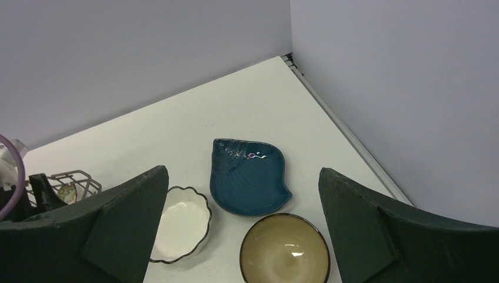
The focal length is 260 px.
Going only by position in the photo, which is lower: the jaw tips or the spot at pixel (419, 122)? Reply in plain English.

The jaw tips are lower in the photo.

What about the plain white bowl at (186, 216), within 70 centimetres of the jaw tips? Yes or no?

yes

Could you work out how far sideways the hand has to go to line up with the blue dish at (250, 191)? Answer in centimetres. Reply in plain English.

0.9 centimetres right, approximately.

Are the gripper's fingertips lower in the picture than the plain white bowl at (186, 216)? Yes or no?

No.

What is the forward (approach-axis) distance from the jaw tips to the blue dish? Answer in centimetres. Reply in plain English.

16.3 centimetres forward.

